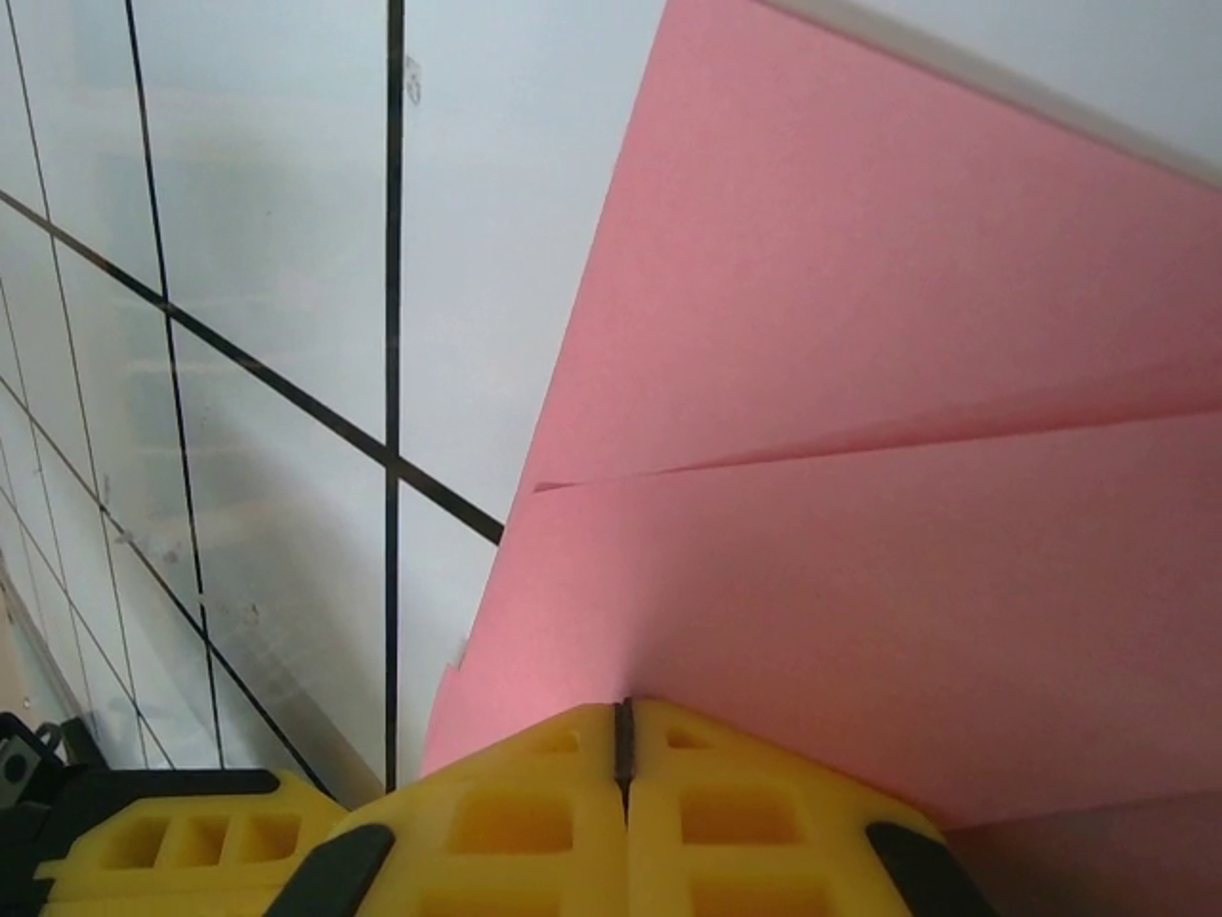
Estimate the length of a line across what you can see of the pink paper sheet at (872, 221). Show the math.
Physical size ≈ 3.1 cm
Endpoints: (872, 50), (872, 446)
Size in pixels = 446 - 50 = 396 px
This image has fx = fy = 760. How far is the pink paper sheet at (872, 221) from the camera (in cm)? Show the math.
Distance from the camera = focal length · physical size / size in pixels = 760 · 3.1 / 396 = 5.9 cm
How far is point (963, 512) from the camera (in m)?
0.06
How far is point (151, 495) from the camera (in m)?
0.23
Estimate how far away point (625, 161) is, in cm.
7.6
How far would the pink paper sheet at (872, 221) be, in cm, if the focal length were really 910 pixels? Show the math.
Distance from the camera = focal length · physical size / size in pixels = 910 · 3.1 / 396 = 7.1 cm
